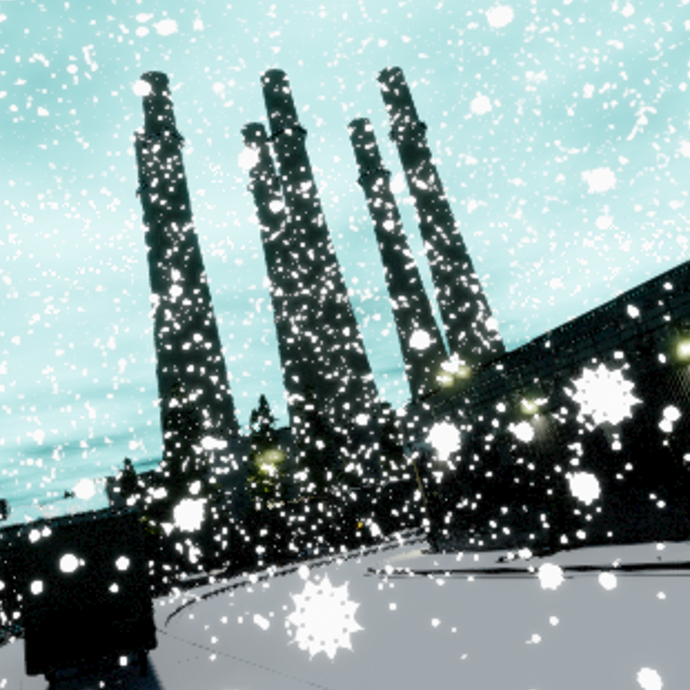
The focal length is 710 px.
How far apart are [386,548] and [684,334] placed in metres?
42.0

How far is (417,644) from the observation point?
60.0 ft

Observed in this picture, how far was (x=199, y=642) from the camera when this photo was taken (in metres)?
23.4

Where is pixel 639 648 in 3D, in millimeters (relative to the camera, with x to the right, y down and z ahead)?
(4826, 4921, 14113)

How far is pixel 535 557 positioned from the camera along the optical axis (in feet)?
100

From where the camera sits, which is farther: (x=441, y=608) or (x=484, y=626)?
(x=441, y=608)

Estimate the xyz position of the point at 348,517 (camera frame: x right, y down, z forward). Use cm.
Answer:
(-35, 1489, 6947)

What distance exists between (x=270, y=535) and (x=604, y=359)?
1943 inches

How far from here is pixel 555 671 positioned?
13576mm

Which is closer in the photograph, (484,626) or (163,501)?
(484,626)

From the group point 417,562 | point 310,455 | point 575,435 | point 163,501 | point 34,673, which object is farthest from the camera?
point 310,455

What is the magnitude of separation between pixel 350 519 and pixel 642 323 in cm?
4717

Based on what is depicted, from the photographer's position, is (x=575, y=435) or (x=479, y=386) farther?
(x=479, y=386)

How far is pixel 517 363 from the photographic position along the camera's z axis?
109 ft

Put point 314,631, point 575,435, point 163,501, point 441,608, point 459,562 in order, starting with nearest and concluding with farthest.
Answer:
point 314,631
point 441,608
point 575,435
point 459,562
point 163,501

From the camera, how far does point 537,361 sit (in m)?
32.1

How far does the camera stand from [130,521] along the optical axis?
1644cm

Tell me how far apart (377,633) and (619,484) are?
12208 millimetres

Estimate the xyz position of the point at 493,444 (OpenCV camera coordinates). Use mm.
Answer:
(6572, 4185, 36024)

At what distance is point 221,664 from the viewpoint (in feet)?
61.2

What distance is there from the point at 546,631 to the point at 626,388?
16203mm

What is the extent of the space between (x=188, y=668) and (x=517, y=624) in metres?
7.95

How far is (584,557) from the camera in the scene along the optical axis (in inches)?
1077
